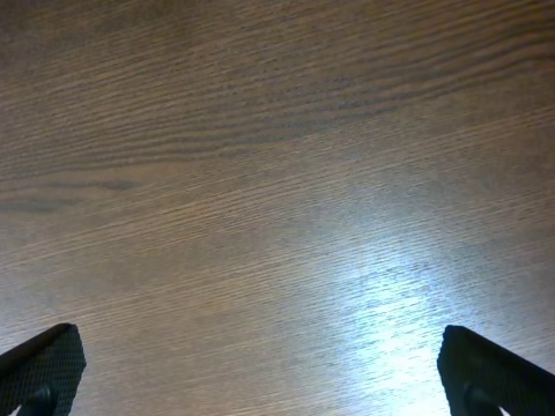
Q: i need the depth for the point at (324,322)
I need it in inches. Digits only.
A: 10.3
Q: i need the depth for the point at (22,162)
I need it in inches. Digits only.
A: 8.6
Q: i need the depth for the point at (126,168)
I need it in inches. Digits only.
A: 8.8
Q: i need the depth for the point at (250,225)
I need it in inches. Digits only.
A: 9.4
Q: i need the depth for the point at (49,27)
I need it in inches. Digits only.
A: 7.9
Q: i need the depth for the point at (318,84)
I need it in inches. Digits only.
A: 8.6
